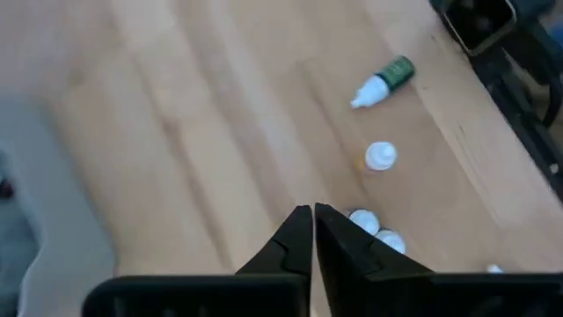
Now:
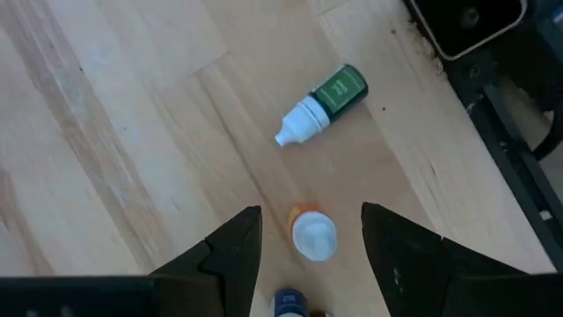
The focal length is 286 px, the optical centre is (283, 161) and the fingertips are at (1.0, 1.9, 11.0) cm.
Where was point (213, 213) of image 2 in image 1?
[305, 152]
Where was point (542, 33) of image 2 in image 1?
[532, 33]
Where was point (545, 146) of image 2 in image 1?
[550, 115]
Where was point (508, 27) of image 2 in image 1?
[506, 28]
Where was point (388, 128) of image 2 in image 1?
[429, 101]
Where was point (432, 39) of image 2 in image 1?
[460, 40]
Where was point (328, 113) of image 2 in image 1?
[389, 86]
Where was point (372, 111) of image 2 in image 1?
[416, 89]
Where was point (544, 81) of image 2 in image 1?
[538, 63]
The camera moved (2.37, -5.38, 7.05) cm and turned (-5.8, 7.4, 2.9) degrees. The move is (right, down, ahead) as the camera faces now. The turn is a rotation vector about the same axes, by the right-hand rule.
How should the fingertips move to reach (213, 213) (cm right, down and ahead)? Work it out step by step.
Same point in image 1: (305, 152)
Lens distortion: small
With the camera's turn undone = (305, 152) rotated by (5.8, -7.4, -2.9) degrees = (267, 123)
Shift in y = 123 − 213 = -90 px
Pixels from centre = 123 − 161 = -38 px
Depth = (focal length × move down − pixels from centre × move ahead) / shift = (286 × (-5.38) − (-38) × 7.05) / (-90) = (-1538.68 − (-267.9)) / (-90) = -1270.78 / (-90) = 14.1 cm
Right of the camera = (x − centre x) × depth / focal length = (213 − 283) × 14.1 / 286 = -3.5 cm
Down from the camera = (y − centre y) × depth / focal length = (213 − 161) × 14.1 / 286 = 2.6 cm
From the fingertips = (right, down, depth) − fingertips = (-3.5, 2.6, 14.1) − (1.0, 1.9, 11.0) = (-4.5, 0.7, 3.1) cm
Between the fingers? no
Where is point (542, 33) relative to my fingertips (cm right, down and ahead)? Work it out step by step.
Same point in image 1: (532, 33)
Lens distortion: small
With the camera's turn undone = (532, 33) rotated by (5.8, -7.4, -2.9) degrees = (477, 0)
Shift in x = 477 − 542 = -65 px
Pixels from centre = 477 − 283 = 194 px
Depth = (focal length × move right − pixels from centre × move ahead) / shift = (286 × 2.37 − 194 × 7.05) / (-65) = (677.82 − 1367.7) / (-65) = -689.88 / (-65) = 10.6 cm
Right of the camera = (x − centre x) × depth / focal length = (542 − 283) × 10.6 / 286 = 9.6 cm
Down from the camera = (y − centre y) × depth / focal length = (33 − 161) × 10.6 / 286 = -4.7 cm
From the fingertips = (right, down, depth) − fingertips = (9.6, -4.7, 10.6) − (1.0, 1.9, 11.0) = (8.6, -6.6, -0.4) cm
Between the fingers? no
